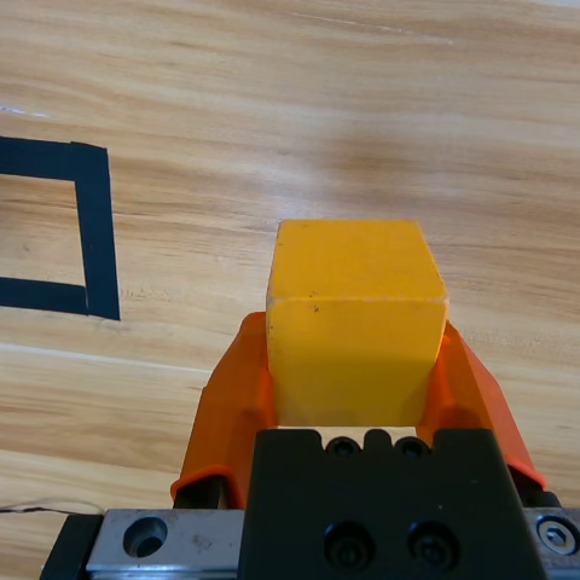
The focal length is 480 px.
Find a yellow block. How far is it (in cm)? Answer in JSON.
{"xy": [357, 296], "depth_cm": 10.2}
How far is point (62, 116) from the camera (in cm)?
24.2
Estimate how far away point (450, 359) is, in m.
0.114
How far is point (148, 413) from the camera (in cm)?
31.7
